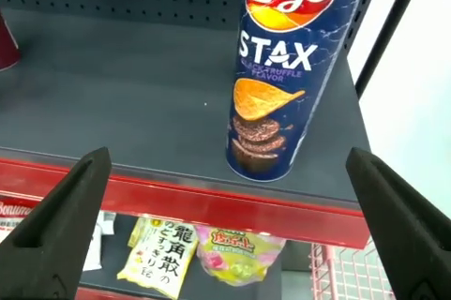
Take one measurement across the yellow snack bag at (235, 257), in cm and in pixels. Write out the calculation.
Real size ≈ 15.3 cm
Endpoints: (197, 252), (272, 263)
Apparent size = √((272 - 197)² + (263 - 252)²) = 76 px
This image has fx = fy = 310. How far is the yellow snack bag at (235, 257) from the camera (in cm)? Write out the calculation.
Distance = focal length · real size / apparent size = 310 · 15.3 / 76 = 62.4 cm
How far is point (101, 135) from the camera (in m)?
0.32
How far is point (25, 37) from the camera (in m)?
0.44
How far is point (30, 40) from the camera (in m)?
0.43
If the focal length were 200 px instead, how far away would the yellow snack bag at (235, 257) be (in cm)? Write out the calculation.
Distance = focal length · real size / apparent size = 200 · 15.3 / 76 = 40.3 cm
